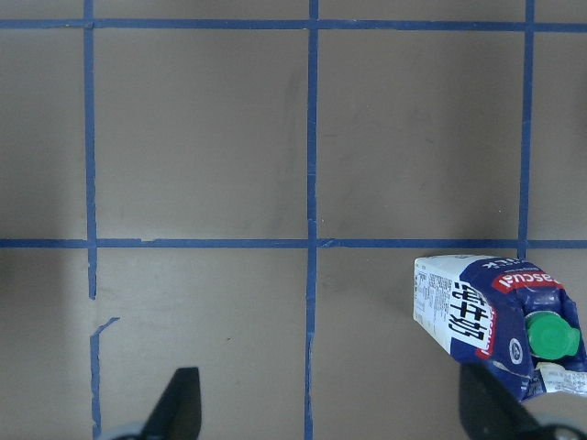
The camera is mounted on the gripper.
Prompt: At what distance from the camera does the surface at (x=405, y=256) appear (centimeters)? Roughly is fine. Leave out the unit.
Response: 48

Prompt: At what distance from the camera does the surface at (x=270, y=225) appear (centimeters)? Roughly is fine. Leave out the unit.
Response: 47

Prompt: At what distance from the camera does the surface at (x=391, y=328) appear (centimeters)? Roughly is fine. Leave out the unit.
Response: 48

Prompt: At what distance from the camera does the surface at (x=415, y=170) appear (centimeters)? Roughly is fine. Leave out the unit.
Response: 47

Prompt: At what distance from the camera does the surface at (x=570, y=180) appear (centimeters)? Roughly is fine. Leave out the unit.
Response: 47

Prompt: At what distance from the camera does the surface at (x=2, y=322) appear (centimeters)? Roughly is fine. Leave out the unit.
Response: 48

